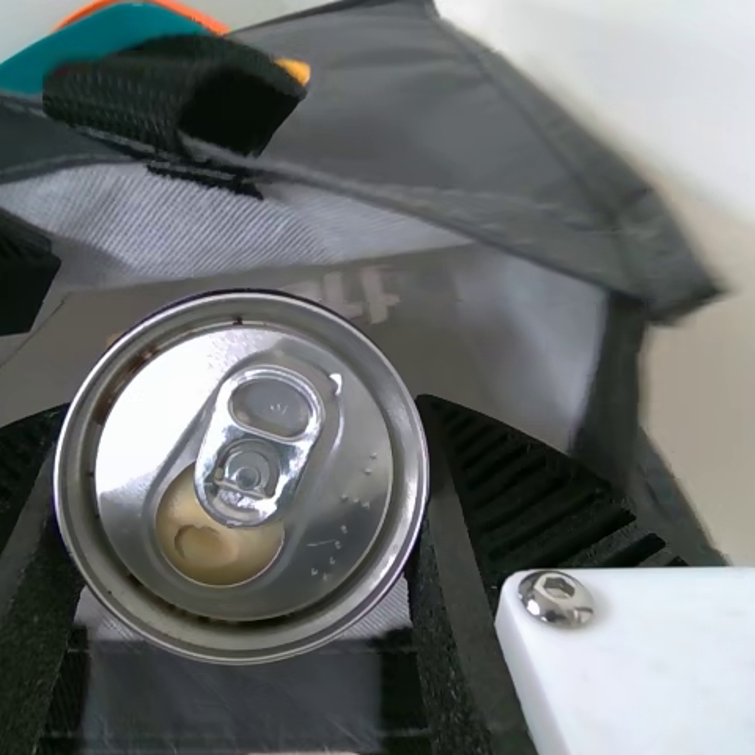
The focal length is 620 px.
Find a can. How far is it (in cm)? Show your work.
Position in the image: (239, 480)
Opposite edges: (109, 609), (374, 344)
Apparent size = √((374 − 109)² + (609 − 344)²) = 375 px
Physical size ≈ 5.5 cm
Depth = focal length × physical size ÷ apparent size = 620 × 5.5 ÷ 375 = 9.1 cm
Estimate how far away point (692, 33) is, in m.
0.32
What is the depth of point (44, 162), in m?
0.13
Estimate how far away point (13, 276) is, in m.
0.13
